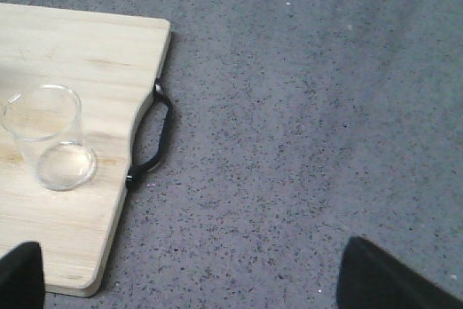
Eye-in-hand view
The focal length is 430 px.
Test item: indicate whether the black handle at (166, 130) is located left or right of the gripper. left
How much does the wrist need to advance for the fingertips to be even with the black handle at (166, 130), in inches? ~9.3 inches
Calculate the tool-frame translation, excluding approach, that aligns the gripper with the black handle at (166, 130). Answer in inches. left by 0.9 inches, then down by 1.4 inches
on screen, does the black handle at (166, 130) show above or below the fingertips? above
